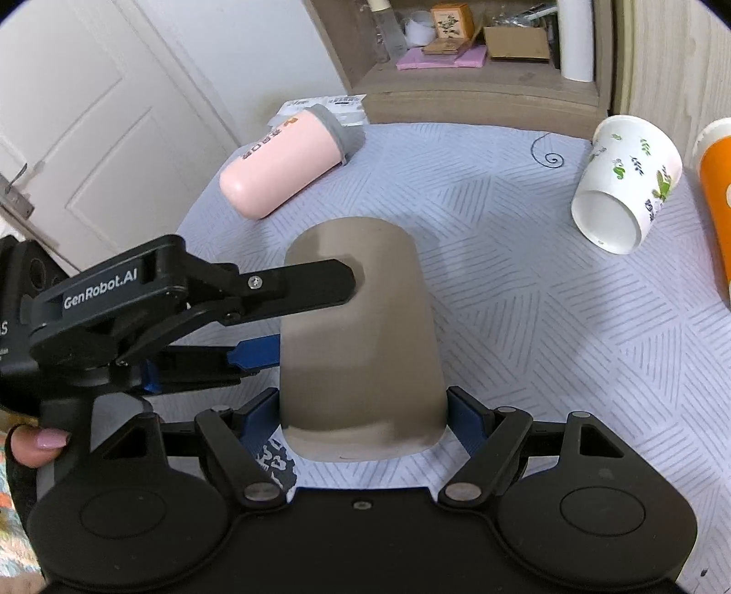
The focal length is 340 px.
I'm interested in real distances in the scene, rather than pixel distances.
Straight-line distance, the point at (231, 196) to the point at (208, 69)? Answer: About 1226 mm.
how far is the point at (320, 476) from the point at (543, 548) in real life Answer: About 159 mm.
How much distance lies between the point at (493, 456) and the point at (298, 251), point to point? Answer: About 112 mm.
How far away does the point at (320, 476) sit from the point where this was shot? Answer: About 178 mm.
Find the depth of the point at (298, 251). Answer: About 144 mm.
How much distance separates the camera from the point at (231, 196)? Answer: About 265 mm.
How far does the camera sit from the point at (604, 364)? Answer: About 152 mm.
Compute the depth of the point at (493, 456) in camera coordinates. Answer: About 68 mm.
